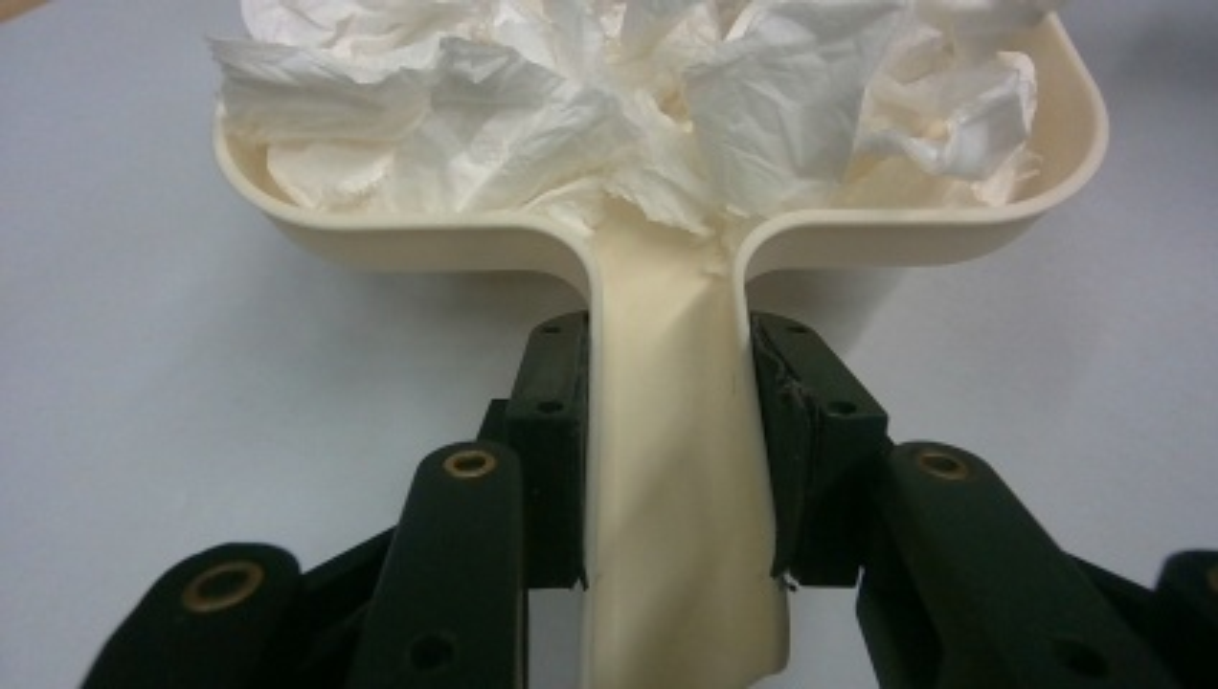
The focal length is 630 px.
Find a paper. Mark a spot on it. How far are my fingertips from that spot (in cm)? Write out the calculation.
Where the fingertips would meet: pixel (662, 386), depth ≈ 11.4 cm
Paper: pixel (699, 107), depth ≈ 11.5 cm
Forward = object depth − fingertip depth = 11.5 − 11.4 = 0.1 cm
Right of the fingertips ≈ 0.7 cm
Down from the fingertips ≈ -5.2 cm
Distance = √(forward² + right² + down²) = √(0.1² + 0.7² + (-5.2)²) = 5.2 cm
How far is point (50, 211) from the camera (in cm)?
20.8
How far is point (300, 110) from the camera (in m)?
0.11
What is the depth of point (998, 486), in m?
0.07
